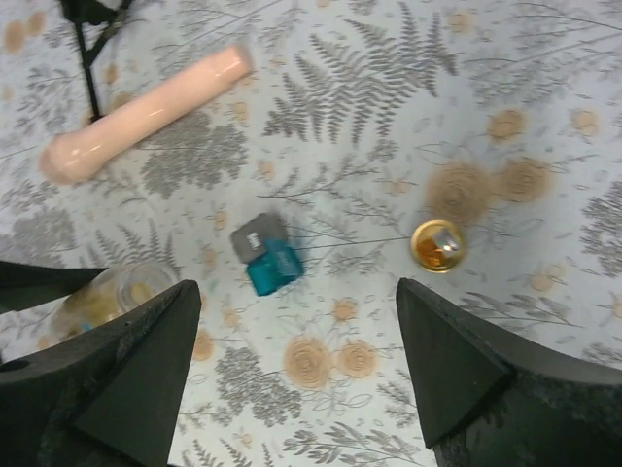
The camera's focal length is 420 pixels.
Does the peach cylinder located at (79, 151) lie left or right of the jaws? Answer: left
Work out how far the peach cylinder located at (79, 151) is from the camera's viewpoint. Answer: 390 mm
